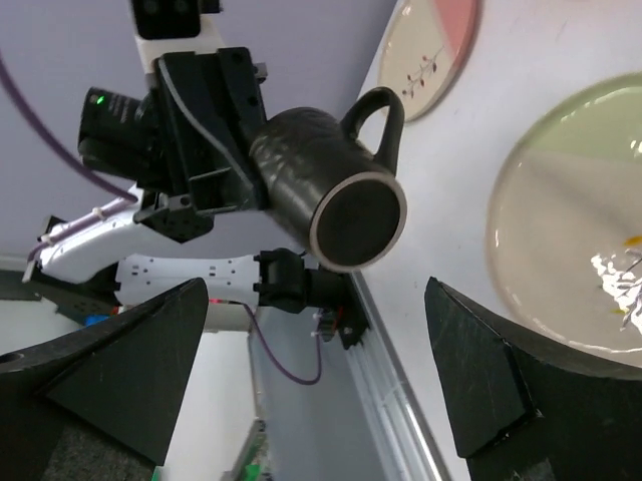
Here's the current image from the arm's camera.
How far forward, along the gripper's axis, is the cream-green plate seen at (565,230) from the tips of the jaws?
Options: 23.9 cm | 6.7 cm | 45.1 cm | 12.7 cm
12.7 cm
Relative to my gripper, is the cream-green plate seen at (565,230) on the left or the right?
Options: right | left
right
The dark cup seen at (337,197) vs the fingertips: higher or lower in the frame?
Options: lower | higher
higher
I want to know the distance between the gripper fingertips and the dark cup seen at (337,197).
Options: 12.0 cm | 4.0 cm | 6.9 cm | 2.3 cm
4.0 cm
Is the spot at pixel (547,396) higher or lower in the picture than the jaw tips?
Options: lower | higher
lower
